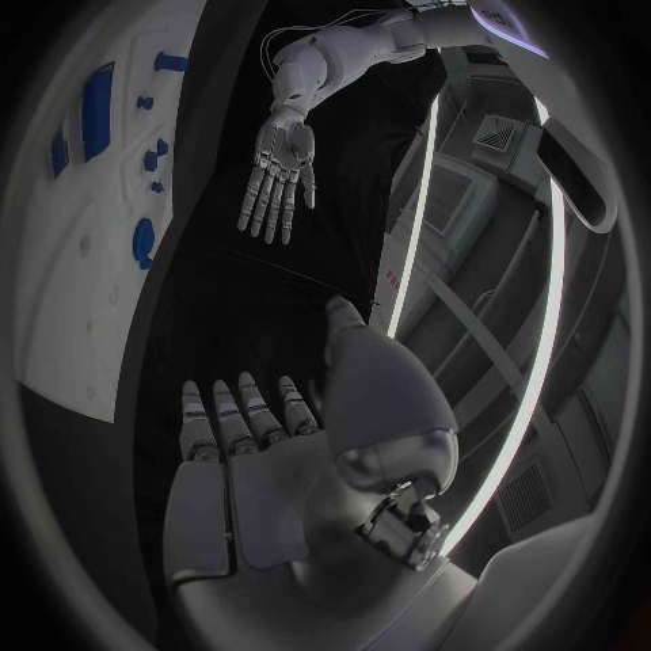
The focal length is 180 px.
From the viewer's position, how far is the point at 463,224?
174.3cm

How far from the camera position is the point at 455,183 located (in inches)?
67.96

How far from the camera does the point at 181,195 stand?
337mm

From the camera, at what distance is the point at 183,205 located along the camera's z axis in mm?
375

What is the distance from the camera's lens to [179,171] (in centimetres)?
27.8

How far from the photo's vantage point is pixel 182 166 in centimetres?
28.0
